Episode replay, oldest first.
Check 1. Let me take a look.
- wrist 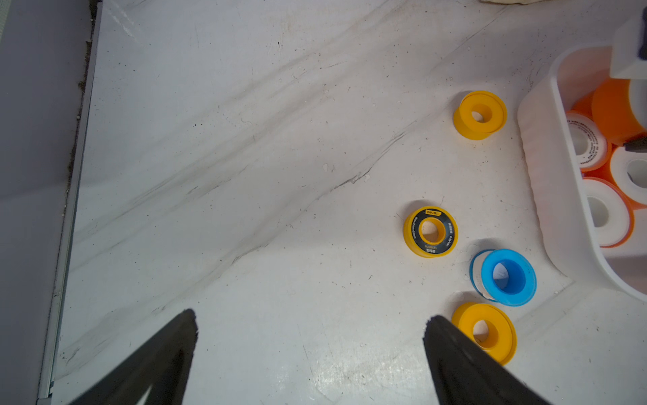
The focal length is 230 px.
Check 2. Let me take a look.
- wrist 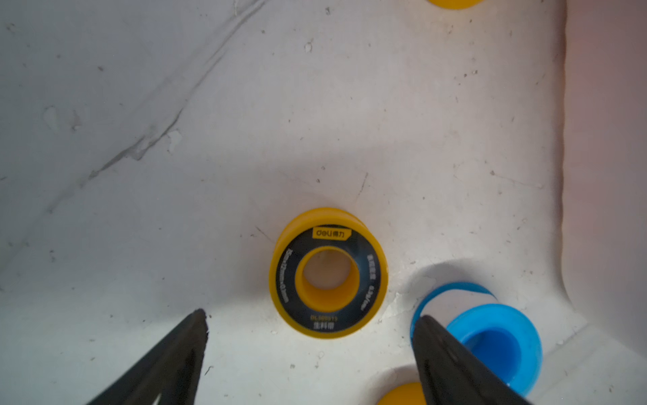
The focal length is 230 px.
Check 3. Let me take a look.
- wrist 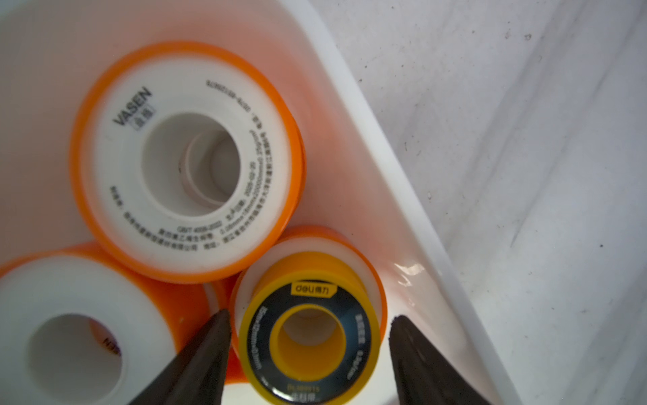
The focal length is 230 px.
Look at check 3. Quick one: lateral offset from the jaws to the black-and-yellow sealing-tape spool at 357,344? Right by 1.5 centimeters.
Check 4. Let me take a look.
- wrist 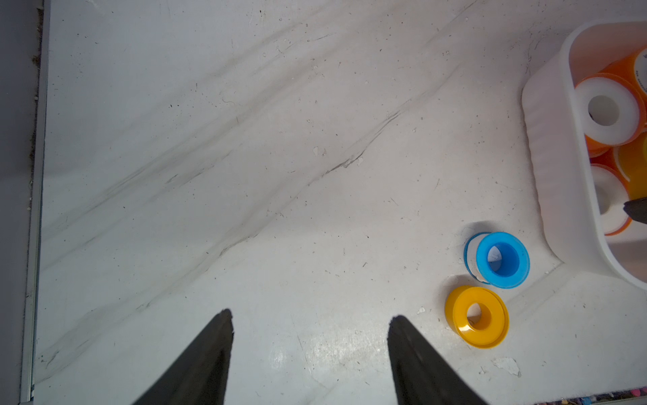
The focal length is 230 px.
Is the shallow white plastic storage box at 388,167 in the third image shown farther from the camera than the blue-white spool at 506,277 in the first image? Nope.
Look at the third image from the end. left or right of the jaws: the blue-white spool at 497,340 Right.
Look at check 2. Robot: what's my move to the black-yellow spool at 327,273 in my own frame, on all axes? Right by 0.5 centimeters; up by 0.1 centimeters; forward by 2.9 centimeters.
